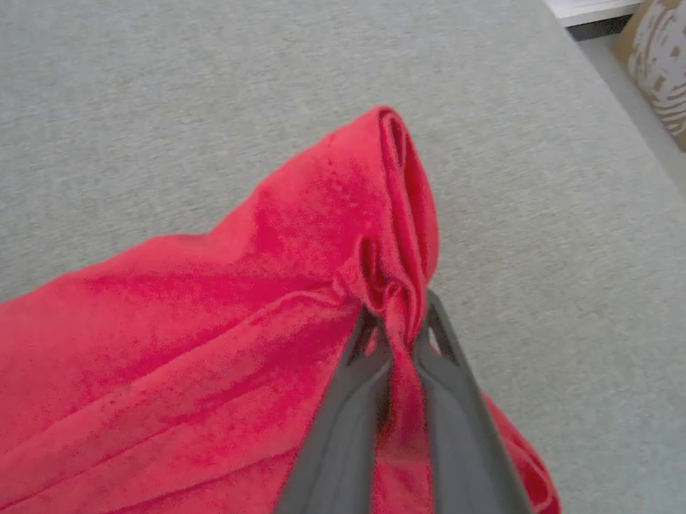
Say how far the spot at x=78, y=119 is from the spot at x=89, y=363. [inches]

roughly 5.0 inches

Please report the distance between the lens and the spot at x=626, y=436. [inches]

The spot at x=626, y=436 sits about 6.6 inches away.

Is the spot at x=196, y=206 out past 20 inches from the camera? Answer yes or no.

No.

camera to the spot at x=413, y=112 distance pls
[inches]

8.6 inches or so.

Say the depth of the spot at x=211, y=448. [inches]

Around 5.5 inches.

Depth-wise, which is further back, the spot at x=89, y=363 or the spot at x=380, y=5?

The spot at x=380, y=5, I'd say.

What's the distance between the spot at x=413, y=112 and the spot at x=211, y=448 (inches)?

roughly 7.0 inches

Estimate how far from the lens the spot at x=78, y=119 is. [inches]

I'd estimate 8.4 inches.

